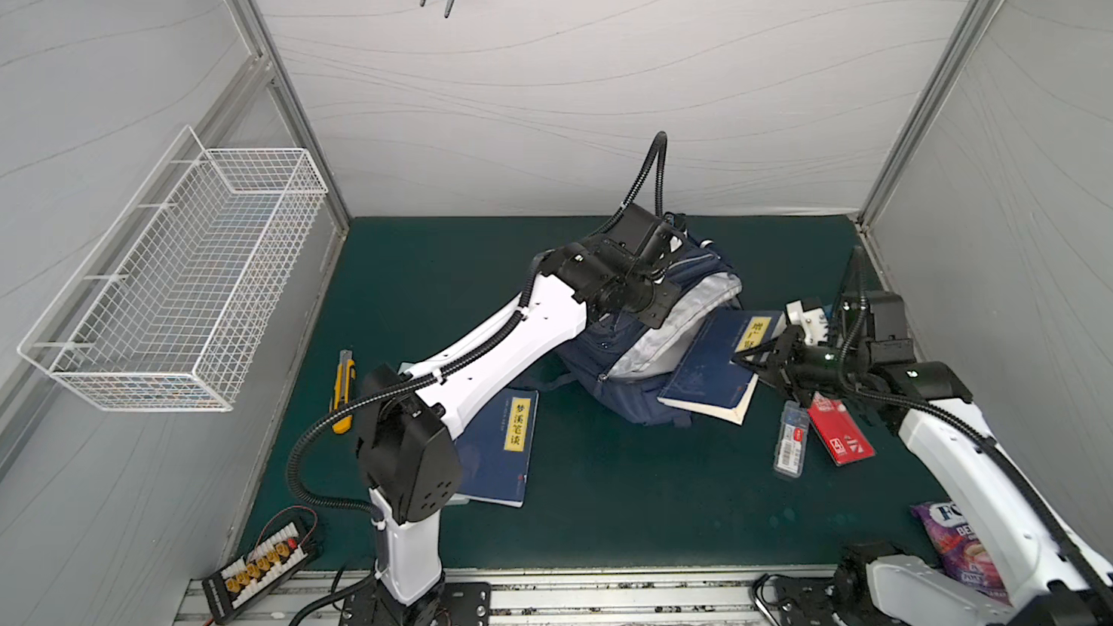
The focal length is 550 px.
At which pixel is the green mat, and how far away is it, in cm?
(383, 268), 115.9 cm
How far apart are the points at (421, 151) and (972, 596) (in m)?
1.078
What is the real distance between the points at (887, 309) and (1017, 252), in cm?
40.8
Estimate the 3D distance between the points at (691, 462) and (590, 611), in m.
0.270
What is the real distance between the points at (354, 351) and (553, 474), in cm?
43.3
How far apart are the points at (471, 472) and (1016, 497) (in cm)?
66.8
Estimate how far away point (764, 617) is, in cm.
75.1
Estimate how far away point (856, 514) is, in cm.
84.1
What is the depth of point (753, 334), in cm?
80.4
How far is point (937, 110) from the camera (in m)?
1.037
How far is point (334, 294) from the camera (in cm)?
113.5
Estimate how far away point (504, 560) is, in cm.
79.2
